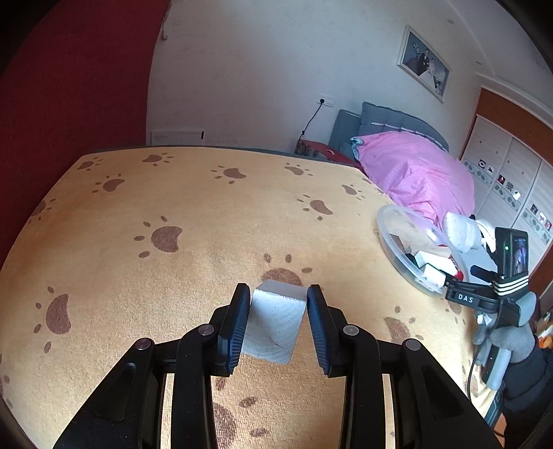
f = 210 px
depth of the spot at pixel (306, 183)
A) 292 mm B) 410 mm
B
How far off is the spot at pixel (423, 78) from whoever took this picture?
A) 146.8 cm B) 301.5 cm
A
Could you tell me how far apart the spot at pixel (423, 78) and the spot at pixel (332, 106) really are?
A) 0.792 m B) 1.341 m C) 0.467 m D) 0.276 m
B
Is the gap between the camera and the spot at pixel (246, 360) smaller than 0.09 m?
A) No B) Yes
A
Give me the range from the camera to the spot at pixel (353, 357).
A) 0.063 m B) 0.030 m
A
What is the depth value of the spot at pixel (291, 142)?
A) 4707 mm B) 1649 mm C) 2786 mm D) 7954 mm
B
